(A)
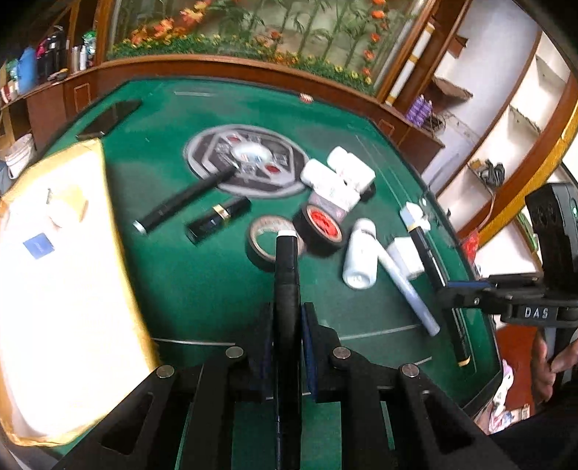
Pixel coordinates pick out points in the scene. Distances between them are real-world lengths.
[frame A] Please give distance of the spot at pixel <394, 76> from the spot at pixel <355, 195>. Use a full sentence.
Taking depth into account, the spot at pixel <394, 76> and the spot at pixel <355, 195> are 138.8 centimeters apart.
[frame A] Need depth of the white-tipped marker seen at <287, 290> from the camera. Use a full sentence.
The white-tipped marker seen at <287, 290> lies at roughly 11.7 centimeters from the camera.
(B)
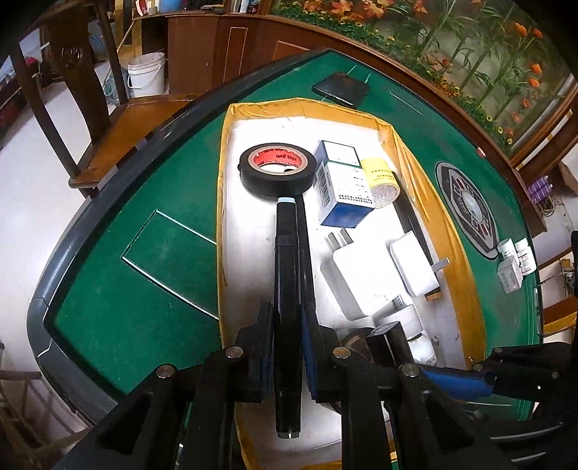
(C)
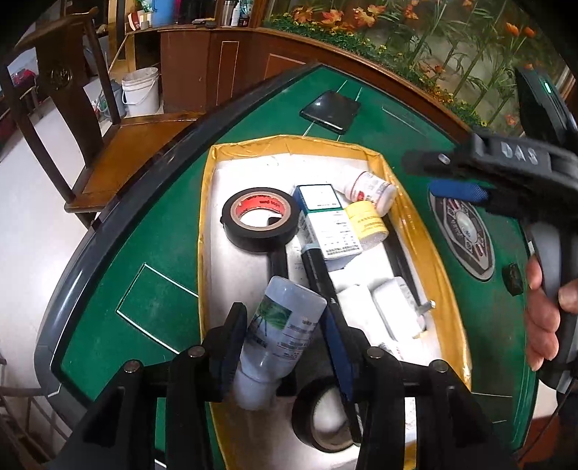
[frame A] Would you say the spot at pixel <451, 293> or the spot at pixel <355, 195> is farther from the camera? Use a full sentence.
Seen from the camera, of the spot at pixel <451, 293> and the spot at pixel <355, 195> the further one is the spot at pixel <355, 195>.
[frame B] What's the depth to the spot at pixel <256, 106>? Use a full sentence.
Measured from the camera, the spot at pixel <256, 106> is 19.0 centimeters away.
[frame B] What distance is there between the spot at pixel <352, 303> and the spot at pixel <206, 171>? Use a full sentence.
The estimated distance from the spot at pixel <206, 171> to the spot at pixel <352, 303> is 15.4 centimeters.
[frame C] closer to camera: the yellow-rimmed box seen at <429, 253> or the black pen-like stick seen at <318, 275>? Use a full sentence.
Between the yellow-rimmed box seen at <429, 253> and the black pen-like stick seen at <318, 275>, the lens is nearest to the black pen-like stick.
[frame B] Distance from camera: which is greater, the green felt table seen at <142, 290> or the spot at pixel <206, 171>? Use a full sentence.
Of the pair the green felt table seen at <142, 290> and the spot at pixel <206, 171>, the one farther out is the spot at pixel <206, 171>.
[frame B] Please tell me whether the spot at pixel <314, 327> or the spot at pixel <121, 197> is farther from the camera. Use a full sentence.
Looking at the spot at pixel <314, 327> and the spot at pixel <121, 197>, the one further back is the spot at pixel <121, 197>.
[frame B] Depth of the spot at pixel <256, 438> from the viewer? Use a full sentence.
Relative to the camera, the spot at pixel <256, 438> sits at a depth of 9.3 centimeters.
